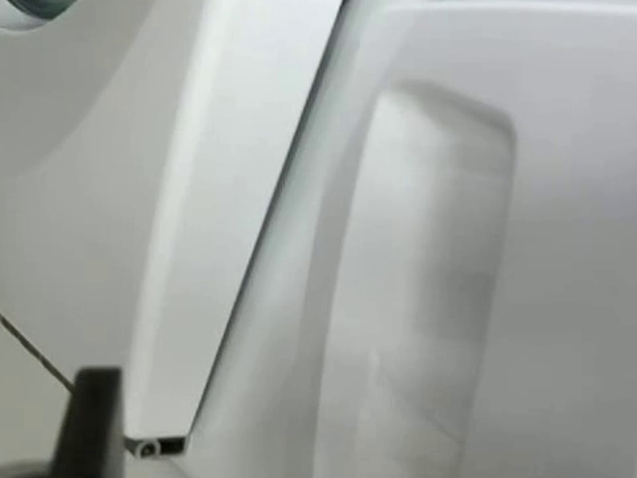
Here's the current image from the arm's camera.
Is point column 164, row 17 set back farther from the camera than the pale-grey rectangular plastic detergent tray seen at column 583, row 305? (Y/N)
Y
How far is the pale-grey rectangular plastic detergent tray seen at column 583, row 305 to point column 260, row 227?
approx. 117 mm
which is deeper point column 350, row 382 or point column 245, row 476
point column 245, row 476
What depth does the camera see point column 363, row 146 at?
approx. 244 mm
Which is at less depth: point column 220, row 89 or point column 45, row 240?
point column 220, row 89
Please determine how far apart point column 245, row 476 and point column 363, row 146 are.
approx. 111 mm
